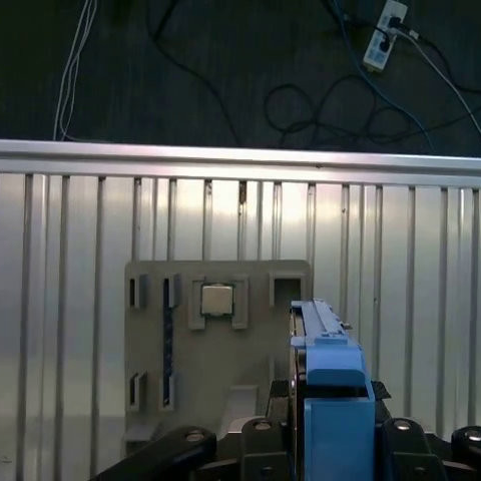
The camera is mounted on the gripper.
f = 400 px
Q: Given the white power strip, is the grey fixture plate near [229, 356] left or right of it in the image?
A: Left
Q: vertically in the picture, does the white power strip go down or up to reach the grey fixture plate near [229, 356]?
A: Down
Q: in the frame, does the white power strip sit left or right of the small square chip?
A: Right
Q: Taking the small square chip as the reference, is the white power strip farther or closer from the camera's point of view?
A: Farther
Q: Would a robot that picked up the white power strip and carried it to the grey fixture plate near [229, 356] need to move it farther from the camera or closer to the camera?
A: Closer
